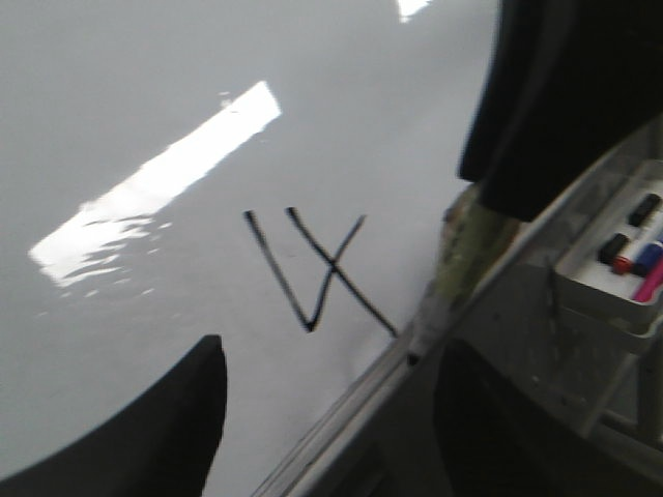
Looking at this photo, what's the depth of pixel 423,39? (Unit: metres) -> 0.361 m.
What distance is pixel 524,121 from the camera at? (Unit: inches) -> 5.9 in.
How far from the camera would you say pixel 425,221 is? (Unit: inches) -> 12.1 in.
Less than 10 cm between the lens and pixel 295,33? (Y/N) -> N.
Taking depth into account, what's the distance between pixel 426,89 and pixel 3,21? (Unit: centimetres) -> 25.7 cm.
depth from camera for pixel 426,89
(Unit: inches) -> 13.6 in.
